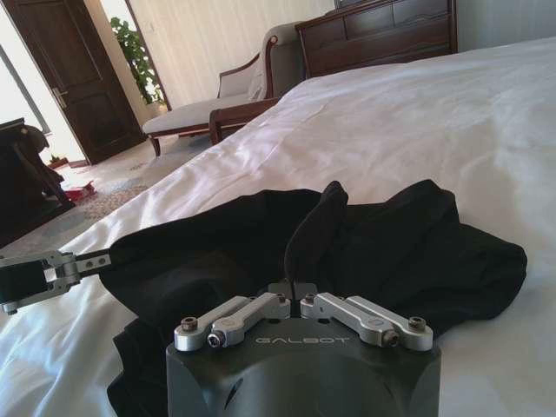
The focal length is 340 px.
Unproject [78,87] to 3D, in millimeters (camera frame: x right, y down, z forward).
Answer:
(-2415, -1544, 4207)

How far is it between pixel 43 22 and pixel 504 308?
5.11 m

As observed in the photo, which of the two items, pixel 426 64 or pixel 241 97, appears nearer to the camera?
pixel 426 64

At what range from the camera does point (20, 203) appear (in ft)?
9.38

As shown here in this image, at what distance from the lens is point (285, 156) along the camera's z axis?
2.106 ft

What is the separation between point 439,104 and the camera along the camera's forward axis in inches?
26.52

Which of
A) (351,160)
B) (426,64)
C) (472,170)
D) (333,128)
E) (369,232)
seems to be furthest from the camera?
(426,64)

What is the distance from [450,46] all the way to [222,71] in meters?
2.32

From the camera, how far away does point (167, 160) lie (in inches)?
139.37

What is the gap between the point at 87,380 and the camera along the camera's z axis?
0.27 meters

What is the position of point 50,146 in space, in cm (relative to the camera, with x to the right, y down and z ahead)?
(-298.0, -87.0, 454.1)

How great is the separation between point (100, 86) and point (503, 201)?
5017 millimetres

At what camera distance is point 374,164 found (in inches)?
20.11

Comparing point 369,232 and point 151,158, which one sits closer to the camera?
point 369,232

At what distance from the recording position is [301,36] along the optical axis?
2757mm

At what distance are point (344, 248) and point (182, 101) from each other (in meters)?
4.32

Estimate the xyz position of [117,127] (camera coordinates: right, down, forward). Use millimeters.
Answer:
(-2115, -1147, 4630)

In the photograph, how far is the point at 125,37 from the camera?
452.3 centimetres

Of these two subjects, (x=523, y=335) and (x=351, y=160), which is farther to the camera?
(x=351, y=160)

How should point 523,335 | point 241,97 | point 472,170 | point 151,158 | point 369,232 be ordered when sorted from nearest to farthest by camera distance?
point 523,335
point 369,232
point 472,170
point 241,97
point 151,158

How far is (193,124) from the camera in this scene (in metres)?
3.35

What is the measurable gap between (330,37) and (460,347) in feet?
9.39

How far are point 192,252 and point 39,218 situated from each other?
3109mm
